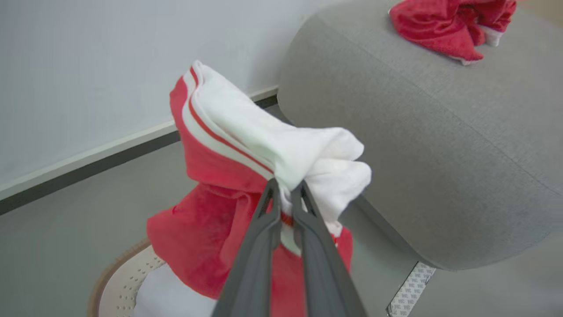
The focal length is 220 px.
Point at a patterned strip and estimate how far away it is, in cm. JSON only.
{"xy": [409, 290], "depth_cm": 47.5}
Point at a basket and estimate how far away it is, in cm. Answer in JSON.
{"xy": [119, 282], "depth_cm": 29.0}
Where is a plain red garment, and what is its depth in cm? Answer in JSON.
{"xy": [444, 23], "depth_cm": 32.0}
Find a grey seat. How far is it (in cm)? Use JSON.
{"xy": [422, 132], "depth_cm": 32.0}
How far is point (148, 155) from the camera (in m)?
0.55
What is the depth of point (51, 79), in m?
0.33
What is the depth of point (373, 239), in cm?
52.8
